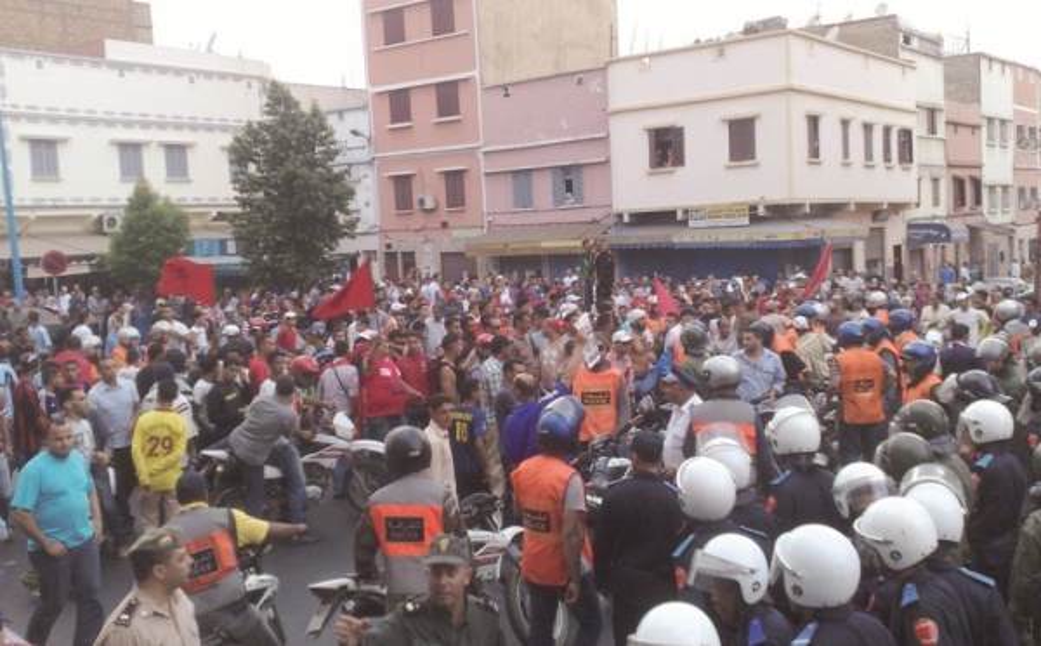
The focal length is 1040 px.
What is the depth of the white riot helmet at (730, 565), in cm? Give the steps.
Opposite edges: (693, 555), (769, 579)
Real size ~ 30.5 cm
Apparent size = sqrt((769 - 693)**2 + (579 - 555)**2) = 80 px
Distance from the camera = focal length * real size / apparent size = 1040 * 30.5 / 80 = 396.5 cm
